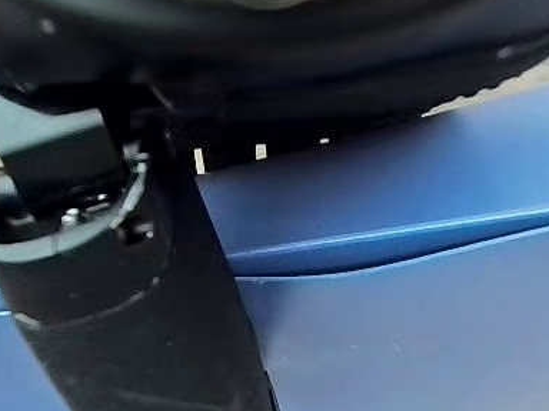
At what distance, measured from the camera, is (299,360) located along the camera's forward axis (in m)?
0.094

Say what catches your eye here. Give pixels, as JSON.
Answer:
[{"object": "blue folder", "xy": [473, 330]}]

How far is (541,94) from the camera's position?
107 mm

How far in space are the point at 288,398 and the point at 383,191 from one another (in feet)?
0.180

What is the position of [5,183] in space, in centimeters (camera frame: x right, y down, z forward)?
(-3.7, -0.3, 5.7)

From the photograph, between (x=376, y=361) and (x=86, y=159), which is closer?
(x=86, y=159)

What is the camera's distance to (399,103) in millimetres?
68

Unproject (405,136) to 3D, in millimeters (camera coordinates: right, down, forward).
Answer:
(28, -15, 98)

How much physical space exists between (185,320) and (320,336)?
40 mm

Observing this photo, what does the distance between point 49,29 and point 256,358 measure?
0.057 meters

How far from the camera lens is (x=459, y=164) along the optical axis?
9.3 cm

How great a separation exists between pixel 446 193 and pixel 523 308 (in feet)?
0.119

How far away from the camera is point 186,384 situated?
6.5 centimetres

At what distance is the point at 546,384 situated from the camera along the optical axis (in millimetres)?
122

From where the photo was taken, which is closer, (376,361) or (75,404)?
(75,404)

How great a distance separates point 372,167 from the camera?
9.2 cm

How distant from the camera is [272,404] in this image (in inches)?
3.26
